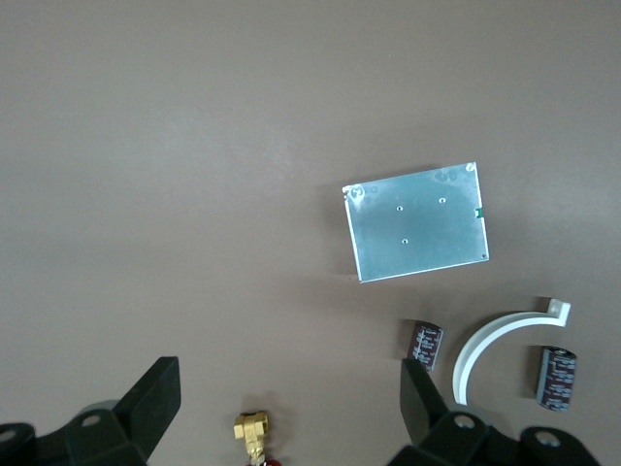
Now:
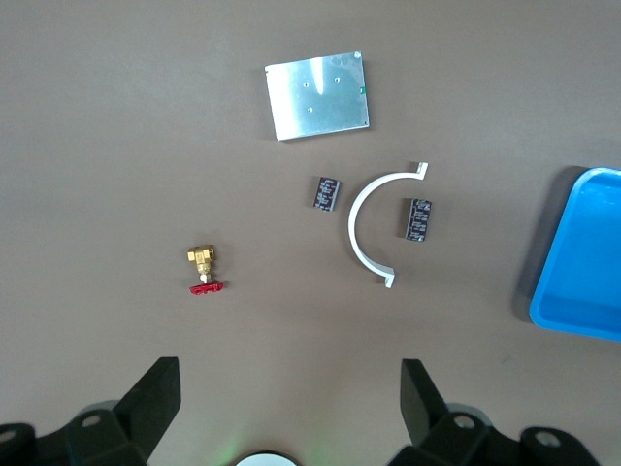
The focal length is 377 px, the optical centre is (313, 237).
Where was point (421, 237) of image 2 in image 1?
[564, 406]
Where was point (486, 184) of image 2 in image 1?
out of view
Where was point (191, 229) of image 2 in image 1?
[238, 390]
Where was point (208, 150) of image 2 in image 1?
[261, 289]
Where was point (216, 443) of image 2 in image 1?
out of view
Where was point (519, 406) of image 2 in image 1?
out of view
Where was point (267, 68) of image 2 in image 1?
[345, 188]
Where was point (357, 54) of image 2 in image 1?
[470, 167]
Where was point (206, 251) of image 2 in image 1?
[258, 425]
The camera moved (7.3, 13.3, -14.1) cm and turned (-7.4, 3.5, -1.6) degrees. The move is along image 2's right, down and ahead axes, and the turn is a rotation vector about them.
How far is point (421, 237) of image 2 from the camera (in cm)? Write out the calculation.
In image 1: (564, 406)
Lens distortion: small
Without the rotation = (564, 406) rotated by (7.4, -3.5, 1.6) degrees = (518, 352)
Disparity in y = 352 - 237 = 115 px
Pixels from centre = 352 - 237 = 115 px
Depth = (focal length * move down - pixels from centre * move ahead) / disparity = (377 * 13.3 - 115 * (-14.1)) / 115 = (5014.1 - (-1621.5)) / 115 = 6635.6 / 115 = 57.7 cm
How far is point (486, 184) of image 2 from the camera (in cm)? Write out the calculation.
In image 1: out of view, so can't triangulate
Estimated depth ≈ 58.0 cm
